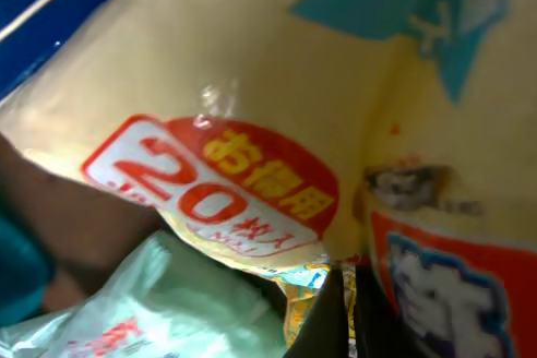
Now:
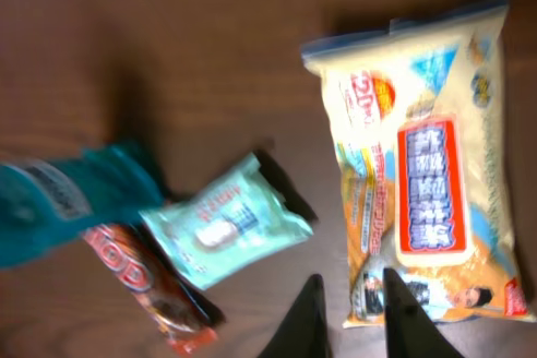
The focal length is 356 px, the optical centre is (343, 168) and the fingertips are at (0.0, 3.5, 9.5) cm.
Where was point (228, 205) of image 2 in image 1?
[125, 356]
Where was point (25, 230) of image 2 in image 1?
out of view
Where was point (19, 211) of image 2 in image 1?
out of view
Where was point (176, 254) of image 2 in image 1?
out of view
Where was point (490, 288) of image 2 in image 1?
out of view
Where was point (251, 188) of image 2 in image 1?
[163, 316]
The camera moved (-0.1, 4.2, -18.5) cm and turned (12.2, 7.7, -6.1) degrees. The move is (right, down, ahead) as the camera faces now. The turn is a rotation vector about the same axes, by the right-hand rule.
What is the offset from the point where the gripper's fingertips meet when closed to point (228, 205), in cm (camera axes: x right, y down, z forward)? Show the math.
In image 1: (125, 356)
Lens distortion: small
With the camera's turn undone = (125, 356) rotated by (-12.2, -7.7, 6.1) degrees = (-20, 462)
Parallax in y = 462 - 205 = 257 px
Pixels from centre = 462 - 168 = 294 px
Depth = (focal length · move down - pixels from centre · move ahead) / parallax = (356 · 4.2 - 294 · (-18.5)) / 257 = (1495.2 - (-5439)) / 257 = 6934.2 / 257 = 27.0 cm
Right of the camera = (x - centre x) · depth / focal length = (228 - 343) · 27.0 / 356 = -8.7 cm
Down from the camera = (y - centre y) · depth / focal length = (205 - 168) · 27.0 / 356 = 2.8 cm
Offset = (right, down, depth) - fingertips = (-8.7, 2.8, 27.0) - (0.0, 3.5, 9.5) = (-8.7, -0.7, 17.5) cm
Between the fingers? no
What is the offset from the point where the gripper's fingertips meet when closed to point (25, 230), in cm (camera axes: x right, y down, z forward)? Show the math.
In image 1: out of view, so can't triangulate
Estimated depth ≈ 21.5 cm
Right of the camera ≈ -19.5 cm
Down from the camera ≈ 3.8 cm
Offset = (right, down, depth) - fingertips = (-19.5, 3.8, 21.5) - (0.0, 3.5, 9.5) = (-19.5, 0.3, 12.0) cm
Between the fingers? no
